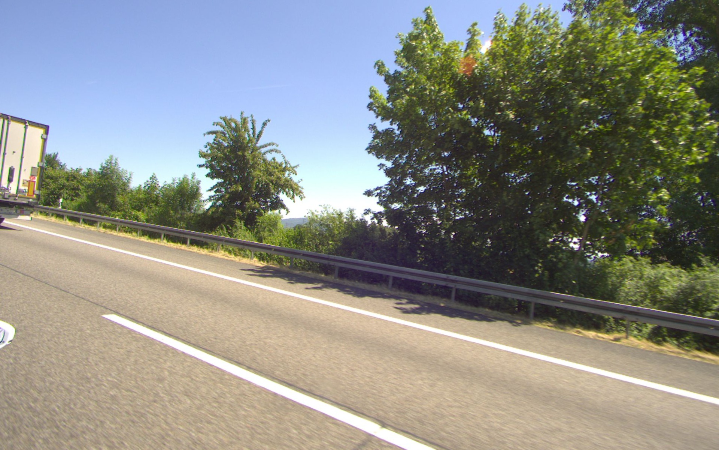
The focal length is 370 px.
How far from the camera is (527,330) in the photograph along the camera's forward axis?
7.81 m

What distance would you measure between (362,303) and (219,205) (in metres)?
14.1

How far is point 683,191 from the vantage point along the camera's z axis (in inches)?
1048

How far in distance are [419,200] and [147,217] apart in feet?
49.8

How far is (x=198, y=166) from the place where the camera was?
67.3 ft

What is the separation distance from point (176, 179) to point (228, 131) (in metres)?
4.79

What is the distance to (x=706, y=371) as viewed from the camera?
6301mm

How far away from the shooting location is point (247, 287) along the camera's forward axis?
342 inches

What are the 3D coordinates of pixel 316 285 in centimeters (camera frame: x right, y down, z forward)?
(-124, 136, 1036)

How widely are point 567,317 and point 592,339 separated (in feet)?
7.87

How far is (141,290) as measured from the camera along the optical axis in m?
6.84

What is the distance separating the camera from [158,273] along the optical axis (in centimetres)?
883

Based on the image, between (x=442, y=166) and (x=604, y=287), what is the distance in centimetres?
610

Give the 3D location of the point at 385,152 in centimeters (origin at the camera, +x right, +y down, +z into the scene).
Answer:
(82, -268, 1246)

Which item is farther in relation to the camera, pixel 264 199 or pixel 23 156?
pixel 264 199

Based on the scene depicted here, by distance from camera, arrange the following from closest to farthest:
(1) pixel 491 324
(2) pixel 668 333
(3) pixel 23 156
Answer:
(1) pixel 491 324 → (2) pixel 668 333 → (3) pixel 23 156

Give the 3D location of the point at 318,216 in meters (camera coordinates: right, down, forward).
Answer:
(-1.90, -0.78, 16.70)

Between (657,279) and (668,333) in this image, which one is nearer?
(668,333)

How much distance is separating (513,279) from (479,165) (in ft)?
15.8

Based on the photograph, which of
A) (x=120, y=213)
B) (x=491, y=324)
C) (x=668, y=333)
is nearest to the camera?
(x=491, y=324)

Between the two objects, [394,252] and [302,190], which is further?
[302,190]

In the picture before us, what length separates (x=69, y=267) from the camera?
8.18 m

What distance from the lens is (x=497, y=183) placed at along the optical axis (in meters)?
12.7
